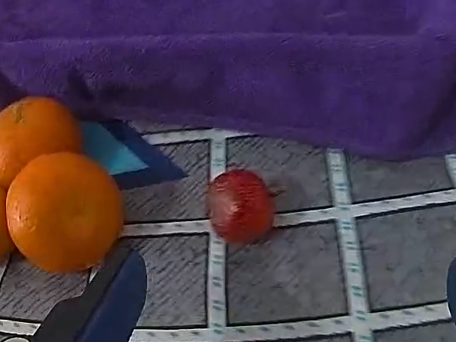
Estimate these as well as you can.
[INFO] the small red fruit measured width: 0.022 m
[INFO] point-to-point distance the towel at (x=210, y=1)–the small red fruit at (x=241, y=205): 0.126 m
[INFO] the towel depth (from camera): 0.229 m
